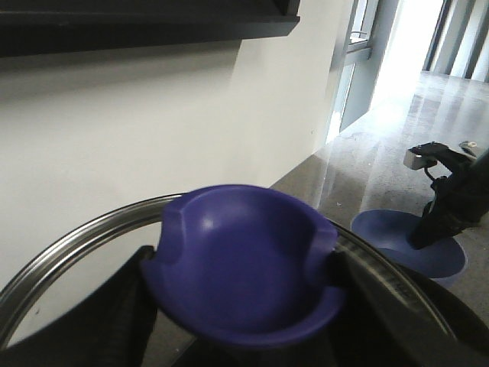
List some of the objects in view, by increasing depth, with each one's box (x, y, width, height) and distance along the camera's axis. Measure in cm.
1. blue bowl: [141, 185, 204, 163], 11.7 cm
2. blue bowl: [351, 209, 116, 78], 53.2 cm

